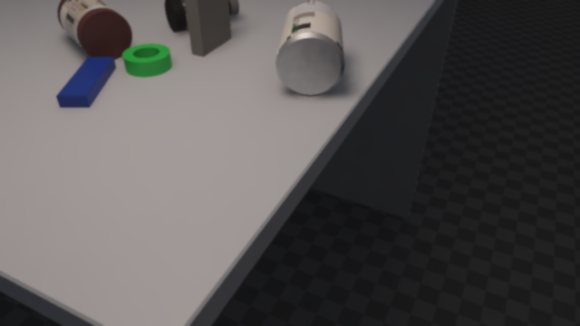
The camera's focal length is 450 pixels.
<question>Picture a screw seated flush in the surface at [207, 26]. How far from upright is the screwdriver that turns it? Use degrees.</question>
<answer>90</answer>
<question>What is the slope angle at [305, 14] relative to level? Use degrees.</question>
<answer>11</answer>
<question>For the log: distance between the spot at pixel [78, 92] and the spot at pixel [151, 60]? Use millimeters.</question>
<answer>96</answer>
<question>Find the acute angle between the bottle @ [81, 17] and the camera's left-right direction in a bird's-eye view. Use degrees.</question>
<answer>53</answer>
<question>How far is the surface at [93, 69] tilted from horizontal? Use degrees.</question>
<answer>0</answer>
